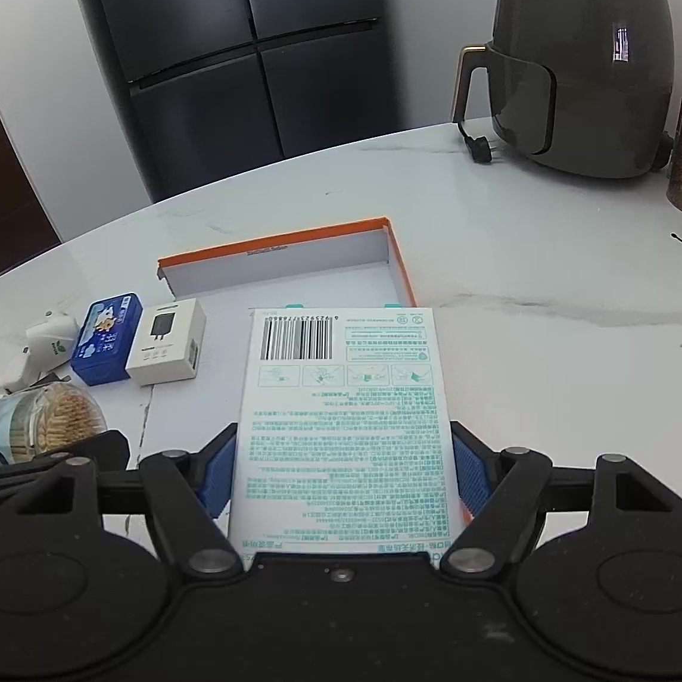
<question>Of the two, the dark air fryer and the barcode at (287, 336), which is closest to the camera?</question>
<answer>barcode</answer>
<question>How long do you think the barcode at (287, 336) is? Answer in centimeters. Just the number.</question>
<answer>2.3</answer>
